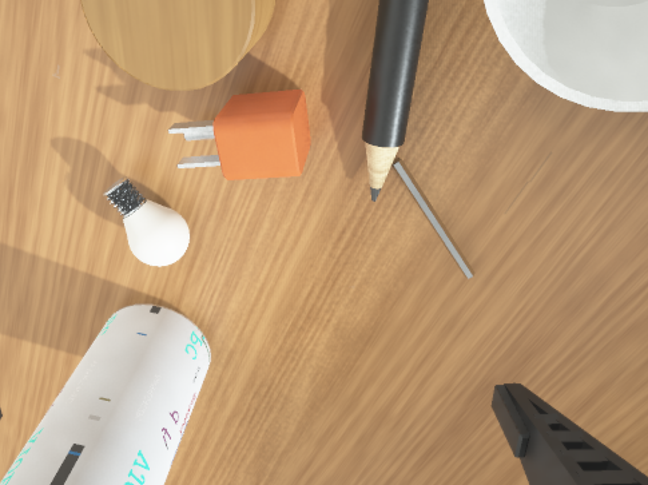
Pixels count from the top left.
Q: Quick one: depth of the marker near 398,39? Report lengths in m.
A: 0.169
Q: Is the plug near 254,136 nearer to the point the photo was taken from than the bulb near 148,225?
A: yes
Q: is pixel 290,303 behind pixel 478,181 depth-wise
A: yes
Q: Find which of pixel 287,207 and pixel 229,134 lies farther from the camera.
A: pixel 287,207
Q: What's the spatial distance between the plug near 254,136 and pixel 290,303? Report lengths in m.
A: 0.096
Q: How far away from the viewer does the can near 99,446 sit? Report lengths in m.
A: 0.188
